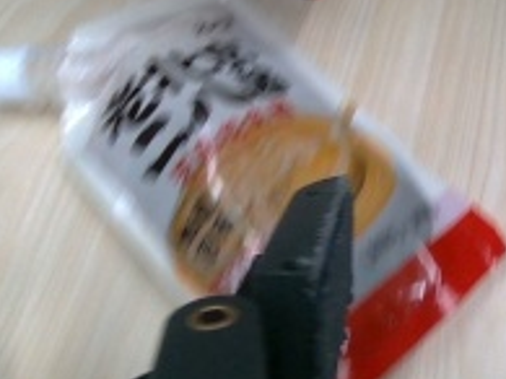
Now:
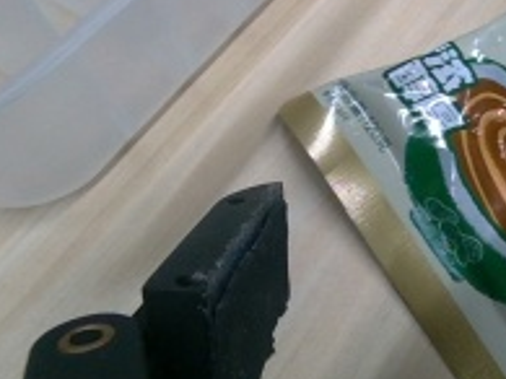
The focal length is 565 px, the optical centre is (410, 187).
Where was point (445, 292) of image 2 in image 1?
out of view
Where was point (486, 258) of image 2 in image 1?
out of view
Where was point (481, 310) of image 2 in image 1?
out of view
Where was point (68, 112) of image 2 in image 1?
out of view
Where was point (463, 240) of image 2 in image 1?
out of view
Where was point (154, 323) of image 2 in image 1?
on the gripper
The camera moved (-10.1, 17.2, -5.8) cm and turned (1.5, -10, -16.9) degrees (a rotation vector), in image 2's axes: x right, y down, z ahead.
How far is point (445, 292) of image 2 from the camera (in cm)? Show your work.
Match in image 1: out of view, so can't triangulate
Estimated depth ≈ 14.1 cm
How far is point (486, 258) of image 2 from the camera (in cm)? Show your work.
Match in image 1: out of view, so can't triangulate
Estimated depth ≈ 14.0 cm
